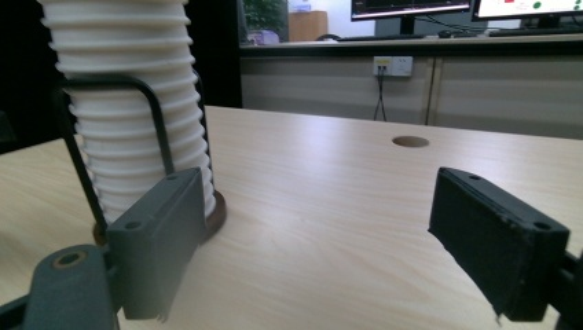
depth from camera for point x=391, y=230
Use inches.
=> 9.3 inches from the camera.
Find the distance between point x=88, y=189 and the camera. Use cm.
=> 21.2 centimeters from the camera.
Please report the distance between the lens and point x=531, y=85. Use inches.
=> 43.1 inches, roughly.
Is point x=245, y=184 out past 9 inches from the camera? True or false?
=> True.
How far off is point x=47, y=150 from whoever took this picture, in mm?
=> 473 millimeters or so.
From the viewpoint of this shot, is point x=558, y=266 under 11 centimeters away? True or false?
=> True.
